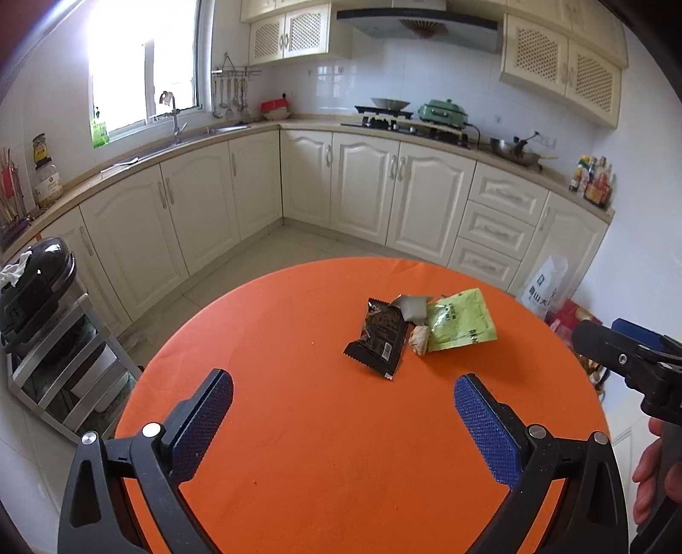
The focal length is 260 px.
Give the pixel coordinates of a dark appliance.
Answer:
(34, 290)

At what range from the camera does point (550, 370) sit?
0.990 ft

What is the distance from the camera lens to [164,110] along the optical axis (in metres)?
1.354

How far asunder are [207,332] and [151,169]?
1204 mm

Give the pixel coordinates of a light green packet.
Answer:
(460, 320)

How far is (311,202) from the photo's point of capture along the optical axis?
2.001 metres

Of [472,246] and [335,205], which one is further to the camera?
[335,205]

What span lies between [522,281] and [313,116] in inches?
85.41

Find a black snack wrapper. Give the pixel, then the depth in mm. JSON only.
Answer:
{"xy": [377, 337], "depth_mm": 336}

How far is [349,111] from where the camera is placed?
197.4cm

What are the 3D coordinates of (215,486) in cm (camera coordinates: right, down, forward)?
(-12.4, 19.8, 19.1)

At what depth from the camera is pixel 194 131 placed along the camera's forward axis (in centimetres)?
157.2

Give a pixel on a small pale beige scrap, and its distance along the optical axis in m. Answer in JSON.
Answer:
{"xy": [419, 339], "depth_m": 0.332}

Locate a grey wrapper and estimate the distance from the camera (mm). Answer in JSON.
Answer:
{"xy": [411, 307], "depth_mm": 370}

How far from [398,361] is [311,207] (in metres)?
1.869

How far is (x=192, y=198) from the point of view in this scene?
1.326 meters

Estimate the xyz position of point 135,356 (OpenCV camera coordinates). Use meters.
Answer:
(-1.089, 0.375, 1.095)

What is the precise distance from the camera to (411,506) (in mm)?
191

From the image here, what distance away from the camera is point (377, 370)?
1.007 feet

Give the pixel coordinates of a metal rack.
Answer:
[64,367]

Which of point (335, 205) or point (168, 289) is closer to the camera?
point (168, 289)

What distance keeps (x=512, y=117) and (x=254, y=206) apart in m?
2.014
